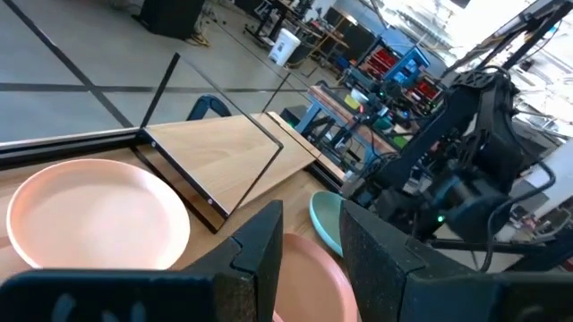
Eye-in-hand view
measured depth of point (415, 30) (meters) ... 4.642
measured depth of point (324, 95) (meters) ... 1.880
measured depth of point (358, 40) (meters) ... 4.906
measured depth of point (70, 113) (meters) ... 1.717
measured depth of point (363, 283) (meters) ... 0.081
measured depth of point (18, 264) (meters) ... 0.272
